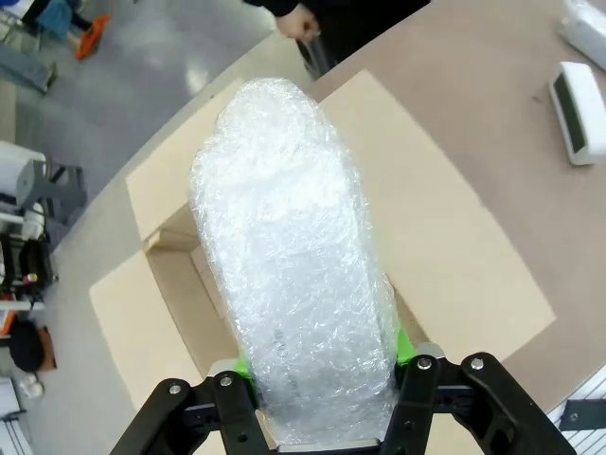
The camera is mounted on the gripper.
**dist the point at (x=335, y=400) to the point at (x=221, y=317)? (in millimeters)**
421 millimetres

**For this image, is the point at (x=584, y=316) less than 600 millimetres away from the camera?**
yes

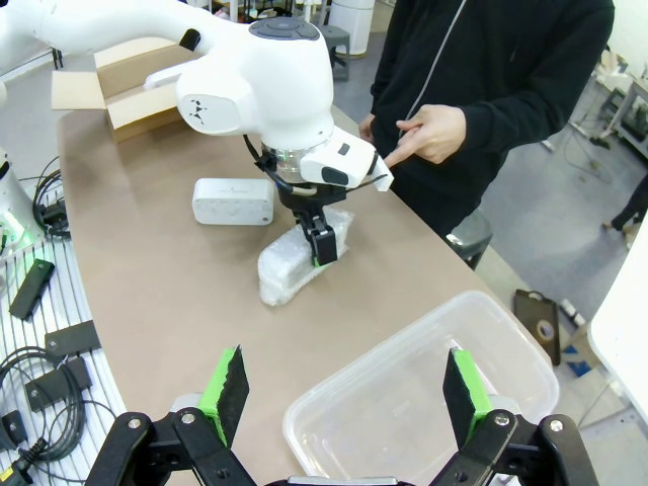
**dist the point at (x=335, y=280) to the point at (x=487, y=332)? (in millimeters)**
249 millimetres

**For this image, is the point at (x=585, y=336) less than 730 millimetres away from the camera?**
no

